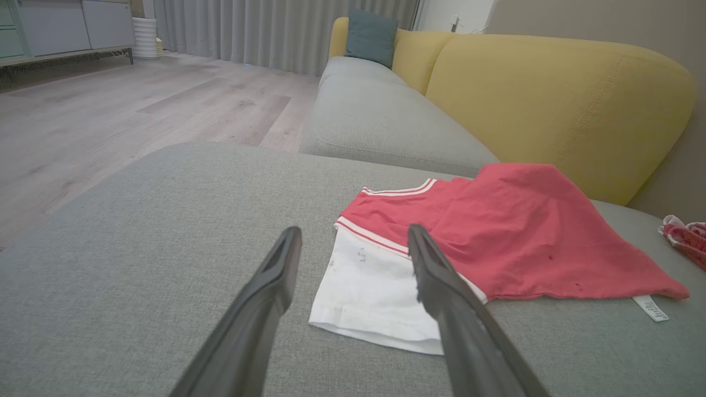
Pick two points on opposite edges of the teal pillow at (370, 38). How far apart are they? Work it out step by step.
Real size ≈ 42.8 cm
Edges: (347, 35), (393, 41)
Apparent size = √((393 − 347)² + (41 − 35)²) = 46 px
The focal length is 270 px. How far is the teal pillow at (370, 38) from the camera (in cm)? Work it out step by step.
Depth = focal length × real size / apparent size = 270 × 42.8 / 46 = 251.2 cm
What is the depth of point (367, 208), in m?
0.31
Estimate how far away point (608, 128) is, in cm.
57.9
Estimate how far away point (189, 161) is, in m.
0.39
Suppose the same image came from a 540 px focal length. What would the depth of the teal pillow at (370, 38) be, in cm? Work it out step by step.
Depth = focal length × real size / apparent size = 540 × 42.8 / 46 = 502.4 cm
